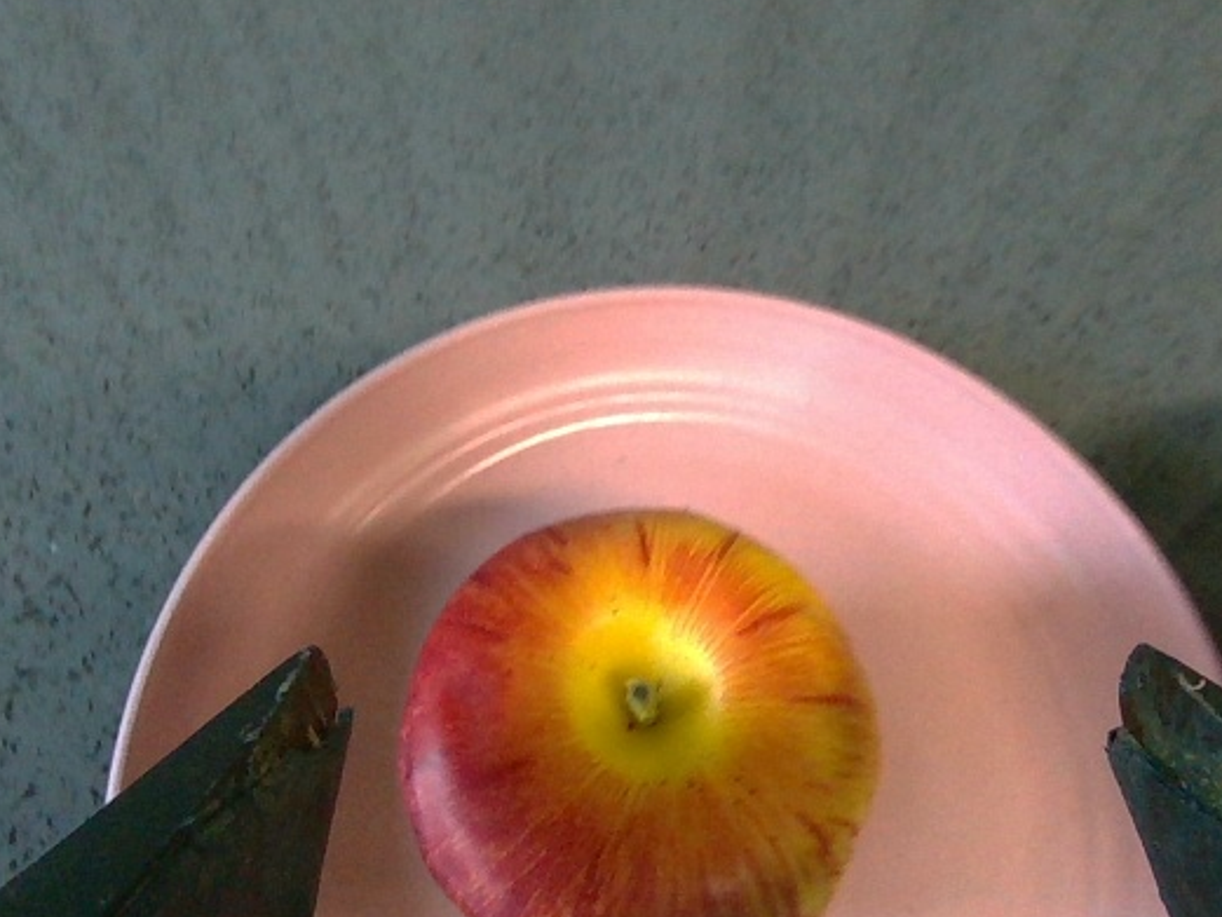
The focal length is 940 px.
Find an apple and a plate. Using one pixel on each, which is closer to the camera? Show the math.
Apple: at (641, 751), depth ≈ 11.9 cm
Plate: at (934, 594), depth ≈ 20.0 cm
Compare the depths: 11.9 < 20.0
Closer: apple
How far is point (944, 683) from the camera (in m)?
0.192
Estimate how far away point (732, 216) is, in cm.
27.0
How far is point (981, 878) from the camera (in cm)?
17.4
